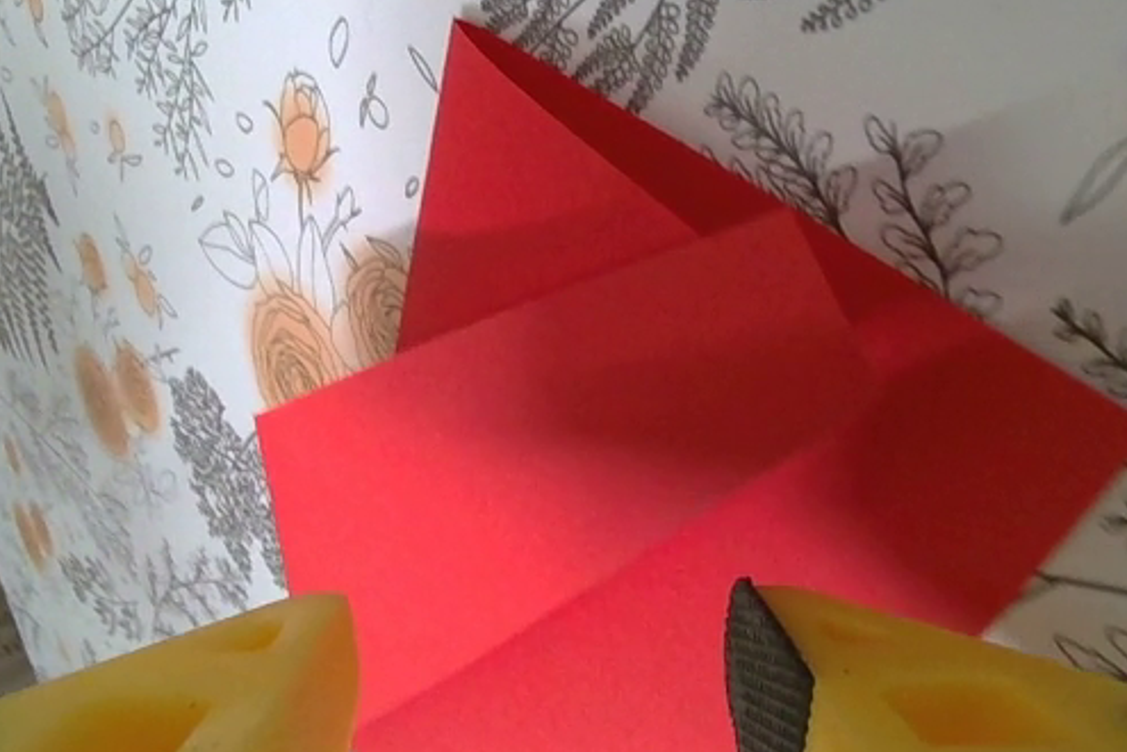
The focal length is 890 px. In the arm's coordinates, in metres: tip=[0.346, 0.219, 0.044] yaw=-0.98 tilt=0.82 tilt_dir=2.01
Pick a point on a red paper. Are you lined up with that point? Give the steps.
Red paper: pixel (770, 390)
Where the gripper would land, going straight down: (651, 559)
Error right in the image ~ 0.012 m
Error up in the image ~ 0.025 m
Image right, in the arm's axes = (cos(yaw), sin(yaw)) = (cos(-0.98), sin(-0.98)) = (0.557, -0.830)
Image up, in the arm's axes = (-sin(yaw), cos(yaw)) = (0.830, 0.557)
Move = error right * image right + error up * image up = 0.012 * (0.557, -0.830) + 0.025 * (0.830, 0.557) = (0.027, 0.004) m
New position = tip + move = (0.346, 0.219) + (0.027, 0.004) = (0.373, 0.223) m
Length of the move = sqrt(0.027**2 + 0.004**2) = 0.027 m
Lined up (within 0.02 m)? 0.027 >= 0.02, so no
